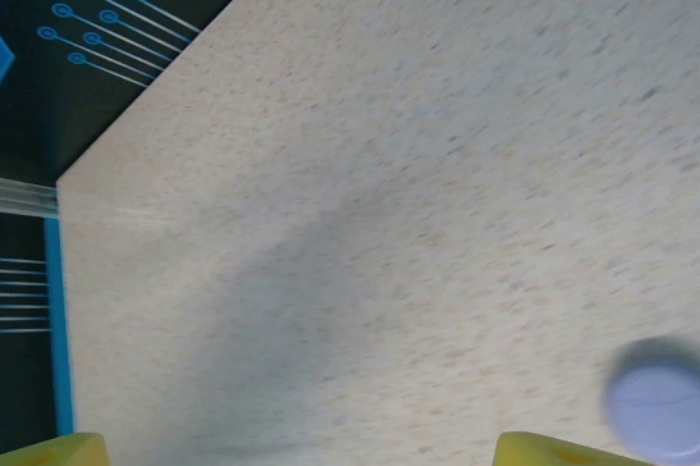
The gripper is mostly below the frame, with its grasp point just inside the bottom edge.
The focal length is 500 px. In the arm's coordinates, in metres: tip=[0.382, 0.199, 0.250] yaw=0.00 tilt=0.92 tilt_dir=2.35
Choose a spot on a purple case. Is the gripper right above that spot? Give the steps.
Purple case: at (660, 401)
Where the gripper would land: (602, 379)
Gap right in the picture ≈ 0.027 m
Gap up in the picture ≈ -0.008 m
Picture right, in the arm's axes = (cos(yaw), sin(yaw)) = (cos(0.00), sin(0.00)) = (1.000, 0.000)
Picture up, in the arm's axes = (-sin(yaw), cos(yaw)) = (0.000, 1.000)
Move = gap right × picture right + gap up × picture up = 0.027 × (1.000, 0.000) + (-0.008) × (0.000, 1.000) = (0.027, -0.008) m
Goal = tip + move = (0.382, 0.199) + (0.027, -0.008) = (0.409, 0.191) m
Distance to move = √(0.027² + (-0.008)²) = 0.028 m
Lined up (within 0.02 m)? 0.028 ≥ 0.02, so no
